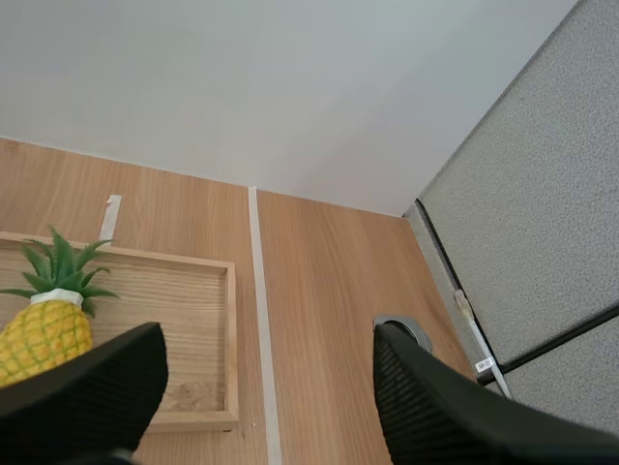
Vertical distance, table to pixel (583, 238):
19.0 centimetres.
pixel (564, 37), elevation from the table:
30.8 centimetres.
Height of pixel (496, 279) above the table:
8.2 centimetres.
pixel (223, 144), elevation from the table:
5.9 centimetres.
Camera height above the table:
33.9 centimetres.
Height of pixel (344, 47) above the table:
21.3 centimetres.
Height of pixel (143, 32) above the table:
16.2 centimetres.
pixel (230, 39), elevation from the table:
18.2 centimetres.
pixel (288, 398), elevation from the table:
0.0 centimetres.
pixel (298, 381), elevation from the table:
0.0 centimetres.
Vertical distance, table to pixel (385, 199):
2.7 centimetres.
